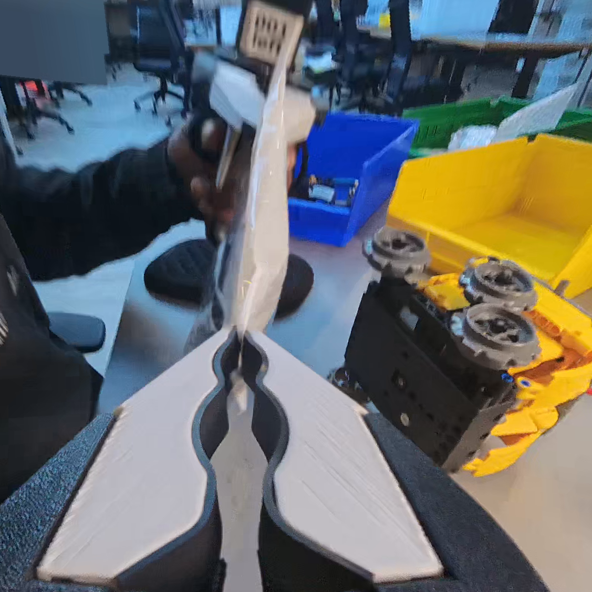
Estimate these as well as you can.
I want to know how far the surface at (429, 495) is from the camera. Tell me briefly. That's 7.4 cm.
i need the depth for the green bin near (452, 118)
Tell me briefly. The depth is 91.5 cm.
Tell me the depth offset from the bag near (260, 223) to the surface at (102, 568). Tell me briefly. Estimated -9.6 cm.
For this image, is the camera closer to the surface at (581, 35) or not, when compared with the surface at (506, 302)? no
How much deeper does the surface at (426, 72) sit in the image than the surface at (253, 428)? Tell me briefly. Just about 397.5 cm.
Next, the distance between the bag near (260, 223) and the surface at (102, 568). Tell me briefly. About 11.6 cm.
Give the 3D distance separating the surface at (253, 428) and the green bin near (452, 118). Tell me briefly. The distance is about 92.2 cm.
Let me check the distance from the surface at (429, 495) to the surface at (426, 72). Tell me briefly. 451.1 cm
